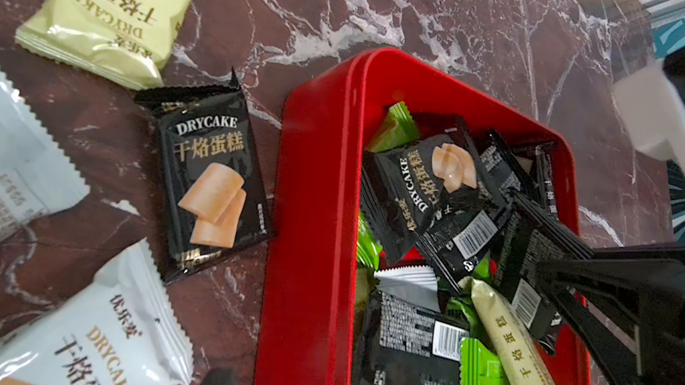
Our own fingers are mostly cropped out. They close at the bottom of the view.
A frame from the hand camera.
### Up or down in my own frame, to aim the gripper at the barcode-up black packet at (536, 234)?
Go down.

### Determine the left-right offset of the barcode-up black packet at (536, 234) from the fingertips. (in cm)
Maybe 12.8cm right.

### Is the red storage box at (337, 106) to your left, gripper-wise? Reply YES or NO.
NO

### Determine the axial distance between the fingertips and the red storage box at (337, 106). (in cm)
Roughly 10.4cm ahead of the tips.

